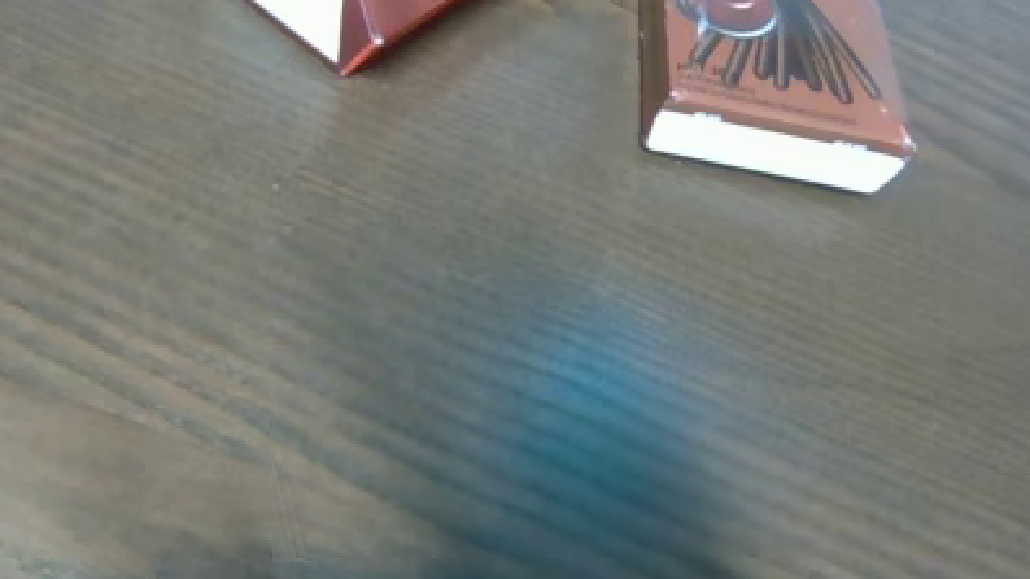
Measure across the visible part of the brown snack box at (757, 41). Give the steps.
True span ~ 7.6 cm
Opposite edges: (642, 47), (886, 36)
Span in pixels = sqrt((886 - 642)**2 + (47 - 36)**2) = 244 px
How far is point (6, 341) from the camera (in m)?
0.190
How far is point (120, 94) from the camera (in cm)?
22.8
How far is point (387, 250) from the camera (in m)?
0.221
